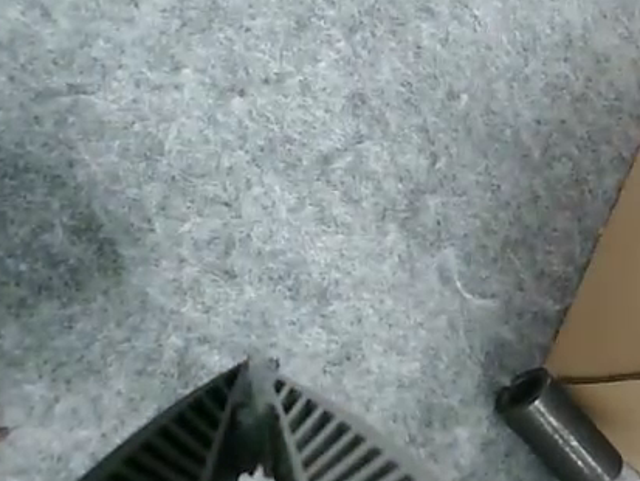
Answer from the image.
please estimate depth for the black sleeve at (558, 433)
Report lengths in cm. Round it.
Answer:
Its depth is about 19 centimeters.
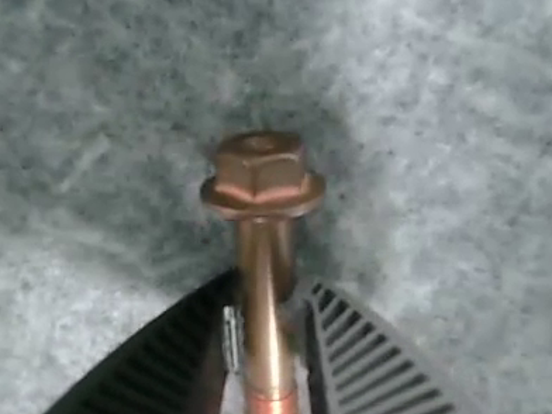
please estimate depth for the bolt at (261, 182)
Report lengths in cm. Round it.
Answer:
Its depth is about 10 centimeters.
